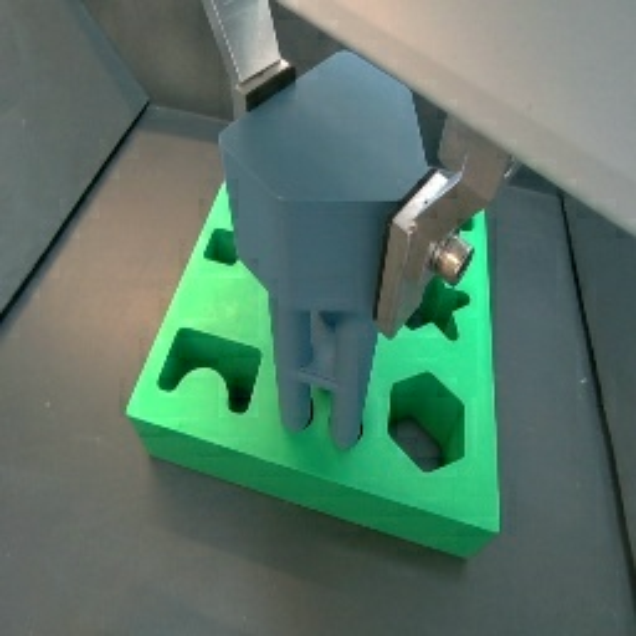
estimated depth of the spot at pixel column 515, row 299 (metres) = 0.360
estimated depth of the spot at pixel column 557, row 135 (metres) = 0.064
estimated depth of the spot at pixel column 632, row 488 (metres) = 0.270
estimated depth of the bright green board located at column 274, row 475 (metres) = 0.244
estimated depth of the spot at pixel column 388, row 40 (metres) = 0.076
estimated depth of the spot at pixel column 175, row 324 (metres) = 0.272
